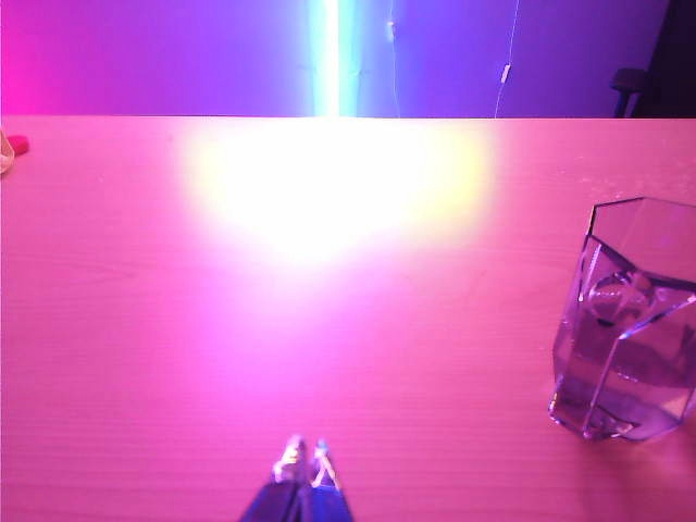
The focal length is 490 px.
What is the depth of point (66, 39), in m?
1.565
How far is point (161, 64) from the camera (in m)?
1.645
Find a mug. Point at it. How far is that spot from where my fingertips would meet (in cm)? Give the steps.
Where the fingertips would meet: pixel (308, 460), depth: about 9.5 cm
Mug: pixel (630, 320), depth: about 19.1 cm
Ahead = object depth - fingertip depth = 19.1 - 9.5 = 9.6 cm
Right of the fingertips: about 11.4 cm
Down from the fingertips: about -1.6 cm
Straight-line distance = sqrt(ahead^2 + right^2 + down^2) = sqrt(9.6^2 + 11.4^2 + (-1.6)^2) = 15.0 cm
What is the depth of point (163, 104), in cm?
170.9
